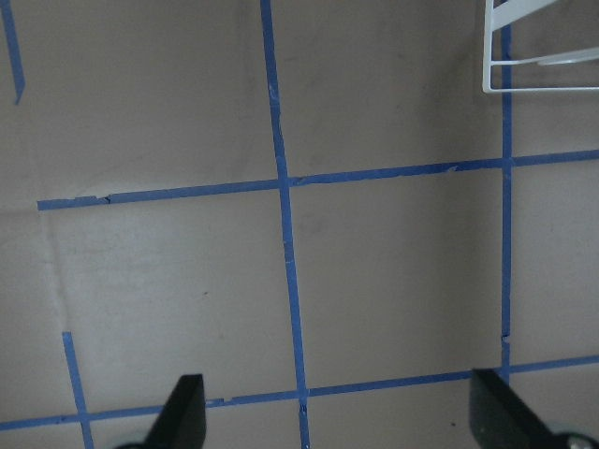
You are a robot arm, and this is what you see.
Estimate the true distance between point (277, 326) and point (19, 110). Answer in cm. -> 34.0 cm
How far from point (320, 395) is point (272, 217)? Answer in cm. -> 21.7 cm
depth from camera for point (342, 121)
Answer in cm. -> 44.3 cm
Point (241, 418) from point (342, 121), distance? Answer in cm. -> 35.3 cm
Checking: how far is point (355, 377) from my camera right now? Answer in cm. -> 50.2 cm
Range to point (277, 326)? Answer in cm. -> 48.3 cm
